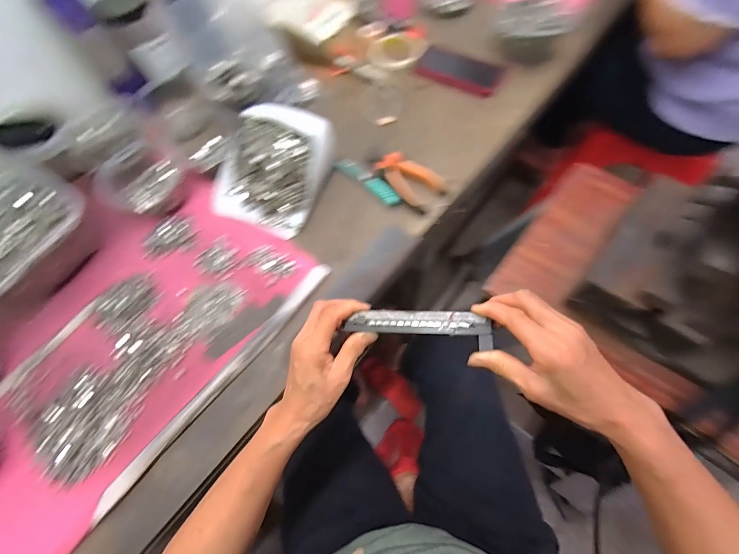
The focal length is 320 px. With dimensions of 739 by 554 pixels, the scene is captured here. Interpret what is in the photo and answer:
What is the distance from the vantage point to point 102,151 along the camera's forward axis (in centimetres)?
48.3

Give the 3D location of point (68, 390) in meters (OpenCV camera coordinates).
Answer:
(-0.385, 0.145, 0.411)

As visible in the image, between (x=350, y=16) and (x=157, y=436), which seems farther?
(x=350, y=16)

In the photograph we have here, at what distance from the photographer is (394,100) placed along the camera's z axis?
0.583 meters

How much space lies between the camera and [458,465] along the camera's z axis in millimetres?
517

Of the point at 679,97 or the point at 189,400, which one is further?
the point at 679,97

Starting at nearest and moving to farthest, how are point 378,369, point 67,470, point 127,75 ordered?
1. point 67,470
2. point 127,75
3. point 378,369

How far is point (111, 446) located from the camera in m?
0.380

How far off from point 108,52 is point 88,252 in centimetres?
34.4

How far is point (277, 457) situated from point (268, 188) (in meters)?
0.363

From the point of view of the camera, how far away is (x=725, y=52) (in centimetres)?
59.5

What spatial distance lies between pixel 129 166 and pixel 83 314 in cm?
23.1

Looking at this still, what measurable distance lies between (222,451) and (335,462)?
210mm

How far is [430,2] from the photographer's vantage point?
670 mm

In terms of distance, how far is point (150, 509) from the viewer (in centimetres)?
36.5

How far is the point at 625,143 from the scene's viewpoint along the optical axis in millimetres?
921

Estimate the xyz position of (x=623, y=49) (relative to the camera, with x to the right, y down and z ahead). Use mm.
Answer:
(671, -602, 851)

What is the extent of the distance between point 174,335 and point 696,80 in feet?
3.454

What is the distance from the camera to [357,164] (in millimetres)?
528

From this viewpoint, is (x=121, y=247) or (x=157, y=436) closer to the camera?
(x=157, y=436)

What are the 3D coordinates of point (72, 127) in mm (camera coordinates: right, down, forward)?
(-468, -235, 507)

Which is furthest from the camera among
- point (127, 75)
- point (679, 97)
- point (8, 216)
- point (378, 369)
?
point (378, 369)

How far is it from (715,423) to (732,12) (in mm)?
697
